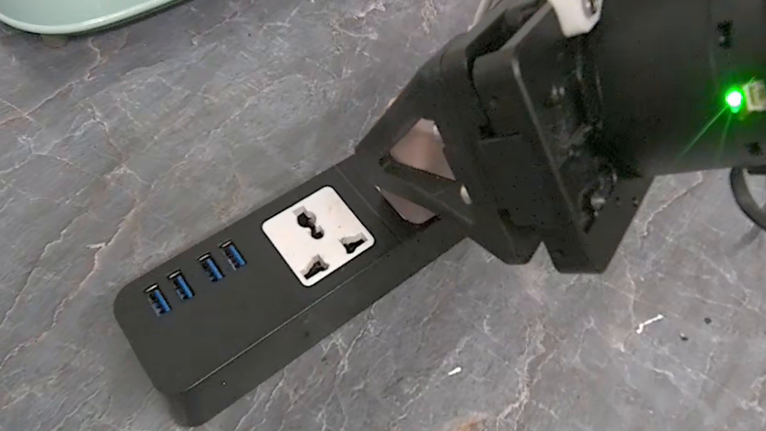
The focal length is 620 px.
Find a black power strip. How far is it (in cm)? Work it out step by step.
Position in the image: (220, 316)
Endpoints: (243, 216), (326, 334)
Apparent span = √((326 - 243)² + (334 - 216)²) = 144 px
Actual span ≈ 5.6 cm
Depth = focal length · actual span / apparent span = 620 · 5.6 / 144 = 24.1 cm
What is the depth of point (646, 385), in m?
0.26
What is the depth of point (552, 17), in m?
0.16
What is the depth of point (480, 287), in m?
0.28
